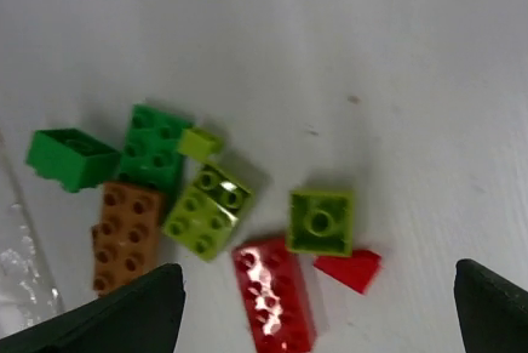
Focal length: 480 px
If you extend the line from the small red studded plastic brick at pixel x=273, y=286 through the orange brick at pixel x=127, y=237 beyond the orange brick at pixel x=127, y=237, does it keep heading left or right horizontally? Return JSON. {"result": "left"}
If you're looking at the small red studded plastic brick at pixel x=273, y=286 in the image and want to look at the orange brick at pixel x=127, y=237 next, which way do you shift your gaze, left or right? Return JSON. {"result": "left"}
If the green brick at pixel x=68, y=155 were pushed a little toward the right edge of the frame, would it get farther from the centre? Return JSON. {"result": "no"}
